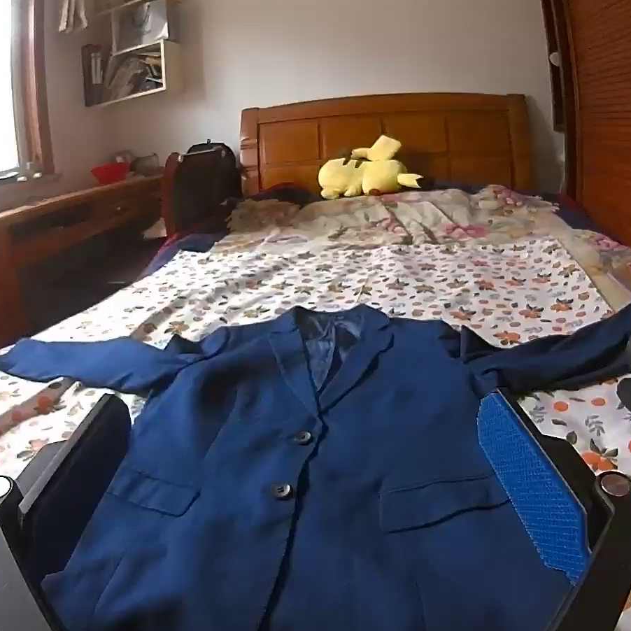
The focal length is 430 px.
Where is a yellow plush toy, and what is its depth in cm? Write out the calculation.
Position in the image: (373, 171)
Opposite edges: (318, 177), (399, 161)
Apparent span = √((399 − 318)² + (177 − 161)²) = 83 px
Real span ≈ 37.9 cm
Distance from the camera = focal length × real span / apparent span = 430 × 37.9 / 83 = 196.3 cm
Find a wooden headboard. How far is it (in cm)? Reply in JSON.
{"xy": [454, 137], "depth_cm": 193.8}
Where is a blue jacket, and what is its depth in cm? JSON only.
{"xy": [303, 528], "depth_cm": 33.5}
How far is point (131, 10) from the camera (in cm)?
195.4
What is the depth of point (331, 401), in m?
0.56
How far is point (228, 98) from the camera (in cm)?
221.7
